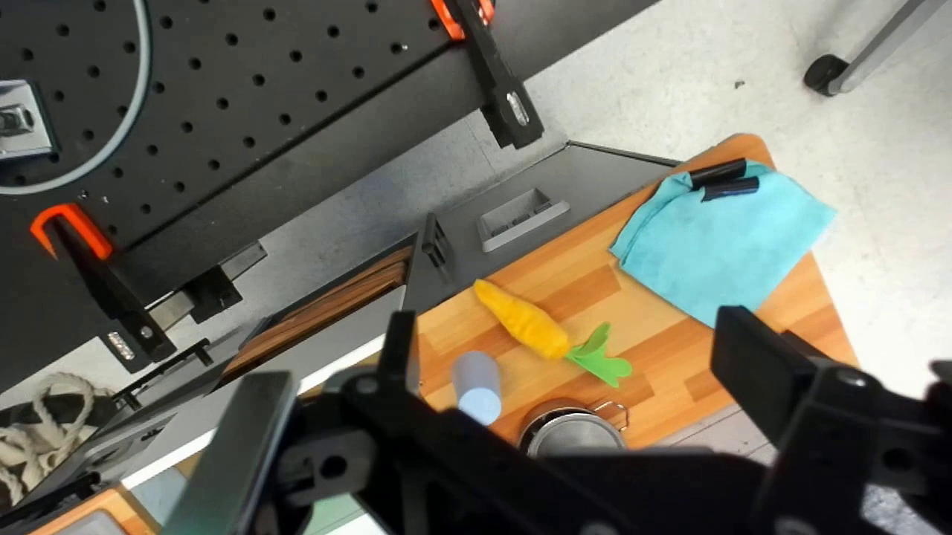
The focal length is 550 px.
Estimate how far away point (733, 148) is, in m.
0.480
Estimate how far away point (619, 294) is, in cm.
52.8
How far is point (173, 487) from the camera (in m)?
0.611
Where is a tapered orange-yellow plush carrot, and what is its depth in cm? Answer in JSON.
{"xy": [523, 318], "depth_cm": 50.5}
